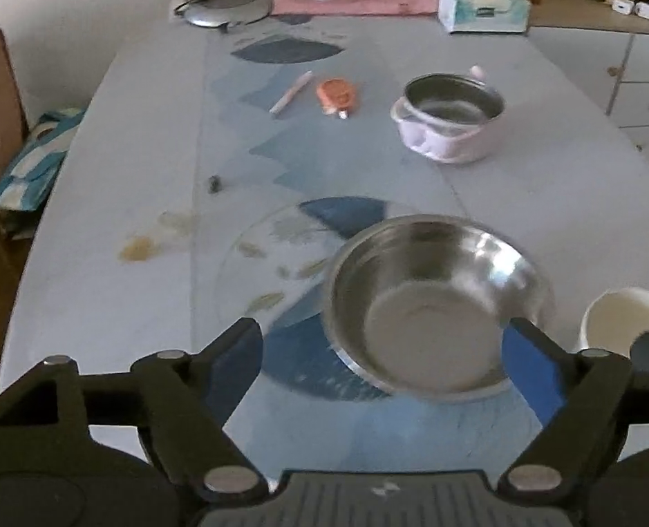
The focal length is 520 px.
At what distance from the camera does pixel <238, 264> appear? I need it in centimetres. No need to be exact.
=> It's about 51 centimetres away.
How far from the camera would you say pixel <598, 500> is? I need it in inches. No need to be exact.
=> Estimated at 2 inches.
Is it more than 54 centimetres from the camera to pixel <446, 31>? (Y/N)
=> Y.
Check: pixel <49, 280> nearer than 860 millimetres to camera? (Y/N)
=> Y.
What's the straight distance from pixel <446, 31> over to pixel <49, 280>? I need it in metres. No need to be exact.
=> Roughly 0.82 metres.
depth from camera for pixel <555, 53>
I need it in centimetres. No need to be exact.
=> 96 centimetres or so.
